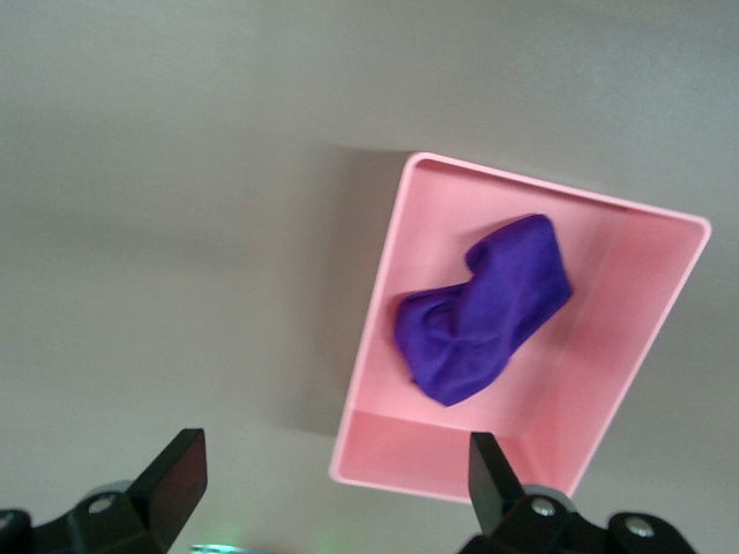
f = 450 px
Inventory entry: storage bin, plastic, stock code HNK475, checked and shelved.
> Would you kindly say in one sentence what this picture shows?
The picture shows a robot gripper's view of a purple cloth lying in a pink bin on a pale grey surface.
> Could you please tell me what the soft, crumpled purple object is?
A piece of cloth
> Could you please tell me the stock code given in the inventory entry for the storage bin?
The stock code is HNK475.
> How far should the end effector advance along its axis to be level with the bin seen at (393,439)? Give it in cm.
about 32.0 cm
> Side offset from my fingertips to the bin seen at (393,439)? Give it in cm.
right by 3.7 cm
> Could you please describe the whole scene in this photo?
A pink, rectangular plastic bin sits at an angle on a plain greyish surface, with a crumpled purple cloth inside it. Two black gripper fingers reach in from the bottom edge of the picture. A small patch of glowing teal is also visible at the bottom edge.
